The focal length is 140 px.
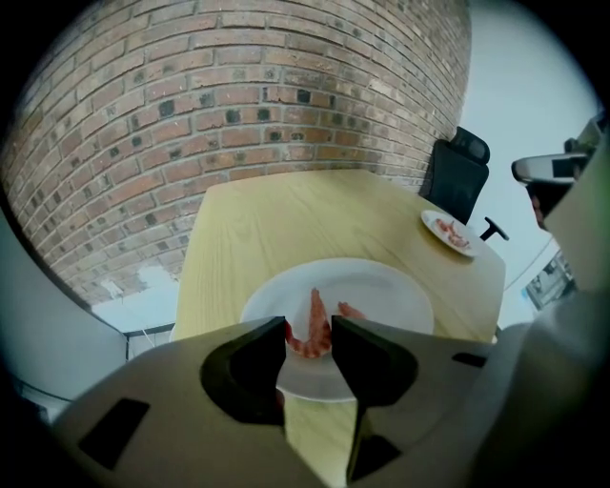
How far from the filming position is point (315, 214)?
256mm

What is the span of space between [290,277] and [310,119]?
491mm

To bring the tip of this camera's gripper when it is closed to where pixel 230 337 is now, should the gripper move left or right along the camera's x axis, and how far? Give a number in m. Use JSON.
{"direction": "left", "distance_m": 0.046}

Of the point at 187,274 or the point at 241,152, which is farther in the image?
the point at 241,152

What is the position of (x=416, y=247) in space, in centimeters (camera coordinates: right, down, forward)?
(18.0, 0.3, 20.3)

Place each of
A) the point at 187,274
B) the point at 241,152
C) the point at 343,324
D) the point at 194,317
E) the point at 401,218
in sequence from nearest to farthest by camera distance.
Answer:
the point at 343,324 → the point at 194,317 → the point at 187,274 → the point at 401,218 → the point at 241,152

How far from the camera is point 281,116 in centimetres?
33.6

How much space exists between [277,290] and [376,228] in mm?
194

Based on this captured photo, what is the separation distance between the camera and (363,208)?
0.942ft

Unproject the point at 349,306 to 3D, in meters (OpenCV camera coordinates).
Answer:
(0.041, 0.059, 0.130)

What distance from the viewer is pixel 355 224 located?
0.240 meters

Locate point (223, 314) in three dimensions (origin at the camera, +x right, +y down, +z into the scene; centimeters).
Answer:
(-8.1, 6.7, 12.0)

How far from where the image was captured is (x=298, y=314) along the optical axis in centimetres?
12.7

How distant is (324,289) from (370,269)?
0.056 metres

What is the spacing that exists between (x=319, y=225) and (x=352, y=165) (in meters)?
0.474

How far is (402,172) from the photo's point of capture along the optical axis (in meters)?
0.709

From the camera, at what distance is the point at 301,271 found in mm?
148

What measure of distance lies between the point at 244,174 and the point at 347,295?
0.453 meters

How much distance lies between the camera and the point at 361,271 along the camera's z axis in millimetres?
152

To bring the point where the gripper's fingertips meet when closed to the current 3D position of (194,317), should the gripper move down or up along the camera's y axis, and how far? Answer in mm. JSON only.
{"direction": "down", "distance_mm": 19}

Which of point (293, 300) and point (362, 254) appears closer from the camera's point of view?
point (293, 300)

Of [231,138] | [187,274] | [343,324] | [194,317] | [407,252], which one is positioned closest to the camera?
[343,324]

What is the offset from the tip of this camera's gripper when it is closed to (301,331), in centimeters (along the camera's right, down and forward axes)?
(-1.3, 2.7, 1.4)

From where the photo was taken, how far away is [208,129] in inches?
10.86

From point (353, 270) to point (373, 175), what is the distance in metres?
0.505

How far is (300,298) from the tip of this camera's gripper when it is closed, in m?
0.029

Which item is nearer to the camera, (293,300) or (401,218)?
(293,300)
